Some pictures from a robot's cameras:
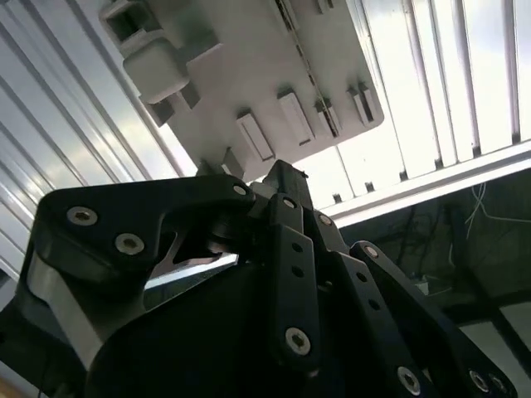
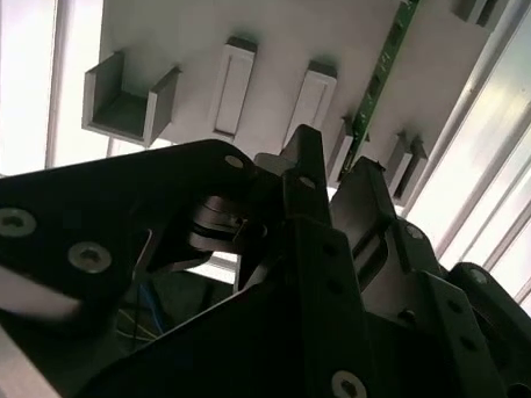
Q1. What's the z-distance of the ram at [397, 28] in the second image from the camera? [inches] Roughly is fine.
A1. 9 inches

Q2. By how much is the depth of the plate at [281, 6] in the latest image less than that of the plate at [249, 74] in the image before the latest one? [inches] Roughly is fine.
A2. 3 inches

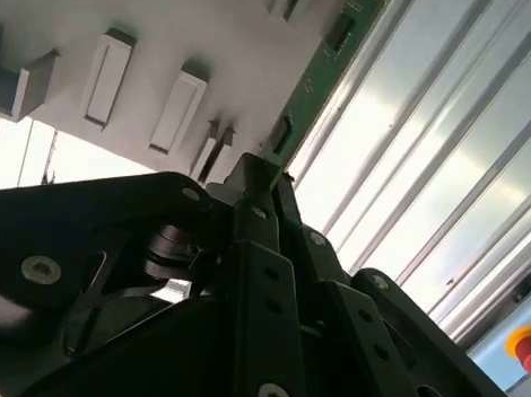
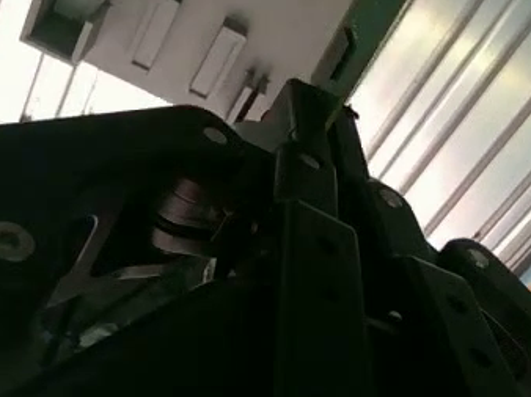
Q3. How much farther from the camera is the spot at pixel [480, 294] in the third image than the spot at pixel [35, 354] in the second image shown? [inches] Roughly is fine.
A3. 12 inches

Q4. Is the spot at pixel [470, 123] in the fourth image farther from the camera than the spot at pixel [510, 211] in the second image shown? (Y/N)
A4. Y

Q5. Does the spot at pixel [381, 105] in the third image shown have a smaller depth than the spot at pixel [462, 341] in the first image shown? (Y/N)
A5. N

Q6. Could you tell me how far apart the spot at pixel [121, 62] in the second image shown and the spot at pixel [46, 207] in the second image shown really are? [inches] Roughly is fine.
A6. 8 inches

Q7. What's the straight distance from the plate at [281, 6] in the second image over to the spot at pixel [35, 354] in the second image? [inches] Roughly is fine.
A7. 9 inches

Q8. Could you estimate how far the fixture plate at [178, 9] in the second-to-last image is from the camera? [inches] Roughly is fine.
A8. 10 inches

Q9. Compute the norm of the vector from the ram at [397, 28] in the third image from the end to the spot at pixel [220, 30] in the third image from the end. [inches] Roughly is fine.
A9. 4 inches

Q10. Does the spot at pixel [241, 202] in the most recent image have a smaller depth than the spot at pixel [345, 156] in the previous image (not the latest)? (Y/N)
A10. Y

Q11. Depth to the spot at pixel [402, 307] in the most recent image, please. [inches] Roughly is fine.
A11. 4 inches

